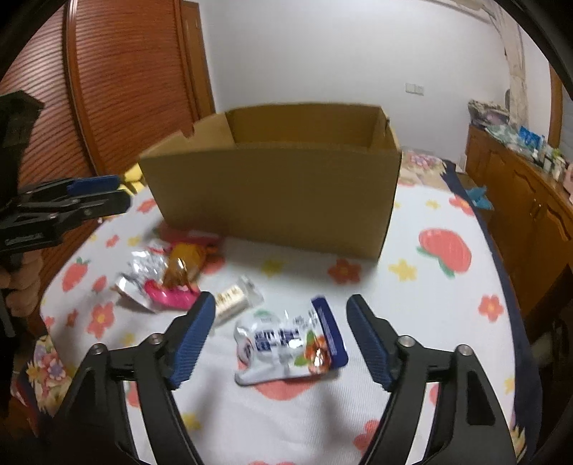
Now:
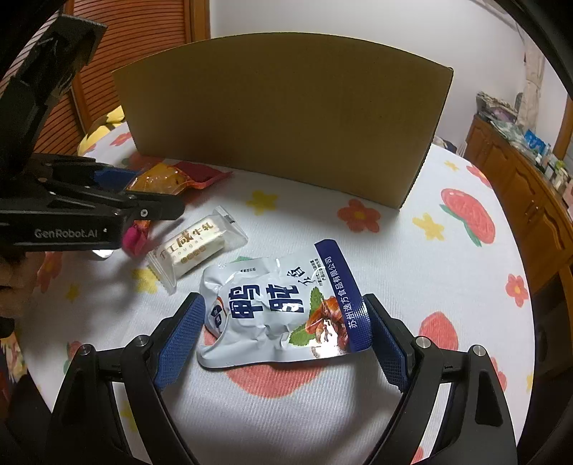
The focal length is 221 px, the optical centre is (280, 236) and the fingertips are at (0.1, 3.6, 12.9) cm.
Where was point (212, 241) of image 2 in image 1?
[239, 301]
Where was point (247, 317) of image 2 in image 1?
[267, 350]
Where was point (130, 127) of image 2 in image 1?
[157, 201]
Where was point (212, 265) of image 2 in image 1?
[241, 317]
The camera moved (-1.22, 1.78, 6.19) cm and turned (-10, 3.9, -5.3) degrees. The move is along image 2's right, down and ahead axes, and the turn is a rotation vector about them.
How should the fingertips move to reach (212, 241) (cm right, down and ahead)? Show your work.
Same point in image 1: (239, 301)
Lens distortion: too large to triangulate
Depth by eye ~ 13.0 cm
Right of the camera ~ -4.2 cm
Down from the camera ~ 0.3 cm
From the fingertips = (right, down, depth) - fingertips = (-4.2, 0.3, 13.0) - (0.1, 3.6, 12.9) = (-4.3, -3.3, 0.1) cm
Between the fingers? no
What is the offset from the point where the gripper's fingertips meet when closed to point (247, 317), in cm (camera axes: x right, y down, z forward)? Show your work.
Same point in image 1: (267, 350)
Lens distortion: too large to triangulate
Depth by eye ~ 9.6 cm
Right of the camera ~ -1.5 cm
Down from the camera ~ 3.7 cm
From the fingertips = (right, down, depth) - fingertips = (-1.5, 3.7, 9.6) - (0.1, 3.6, 12.9) = (-1.6, 0.1, -3.3) cm
Between the fingers? maybe
